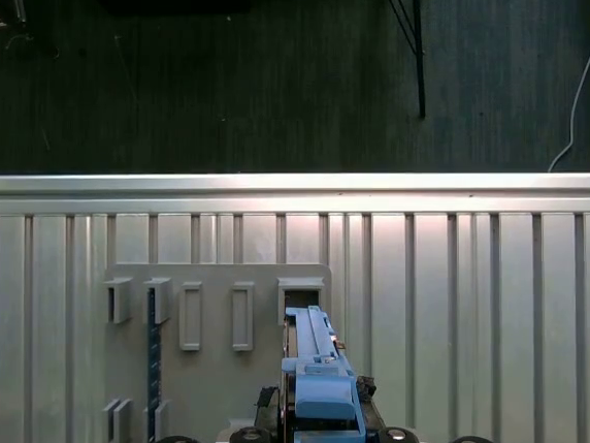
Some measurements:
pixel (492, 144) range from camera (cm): 123
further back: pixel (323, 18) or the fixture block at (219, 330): pixel (323, 18)
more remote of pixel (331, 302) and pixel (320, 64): pixel (320, 64)
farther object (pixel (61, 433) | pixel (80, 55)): pixel (80, 55)
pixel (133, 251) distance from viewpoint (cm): 38
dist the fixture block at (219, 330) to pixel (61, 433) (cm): 18
